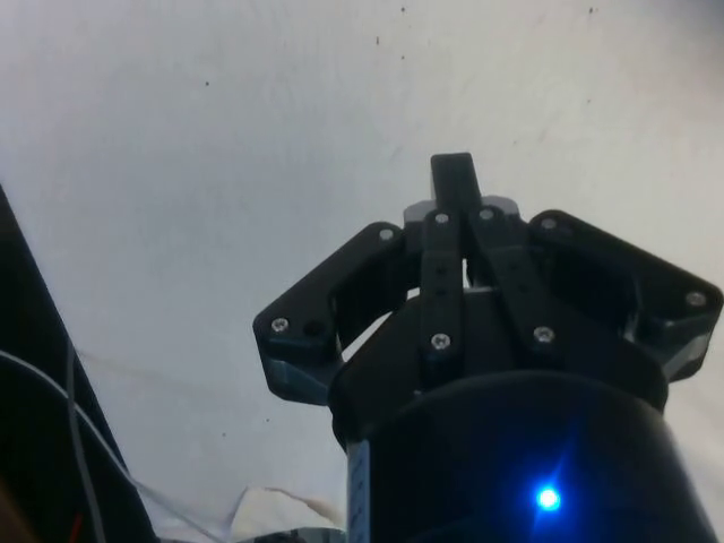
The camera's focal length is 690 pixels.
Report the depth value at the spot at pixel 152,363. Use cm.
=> Maybe 65.4 cm.
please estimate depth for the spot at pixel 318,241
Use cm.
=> Depth: 54.0 cm.
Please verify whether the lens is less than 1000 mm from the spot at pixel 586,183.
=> yes
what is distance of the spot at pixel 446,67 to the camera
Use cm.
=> About 43.7 cm from the camera.
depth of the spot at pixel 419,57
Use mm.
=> The depth is 433 mm.
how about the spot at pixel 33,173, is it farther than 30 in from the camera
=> no
